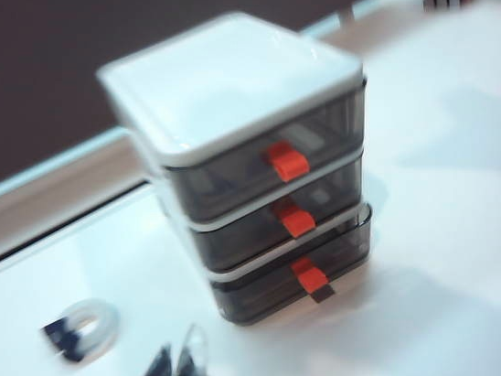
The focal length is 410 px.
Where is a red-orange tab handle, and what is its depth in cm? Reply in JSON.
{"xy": [291, 165], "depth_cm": 23.7}
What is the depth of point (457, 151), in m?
0.40
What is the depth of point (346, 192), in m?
0.28
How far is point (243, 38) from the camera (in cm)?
30.6
